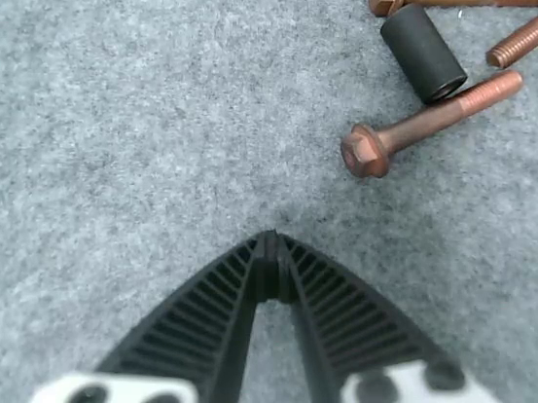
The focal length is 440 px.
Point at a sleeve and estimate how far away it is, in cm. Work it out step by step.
Position in the image: (424, 50)
Endpoints: (395, 13), (448, 95)
Size in the image = √((448 - 395)² + (95 - 13)²) = 98 px
Physical size ≈ 3.6 cm
Depth = focal length × physical size / size in the image = 440 × 3.6 / 98 = 16.2 cm
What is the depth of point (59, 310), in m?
0.14
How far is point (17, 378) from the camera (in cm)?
13.9
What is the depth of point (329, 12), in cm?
18.0
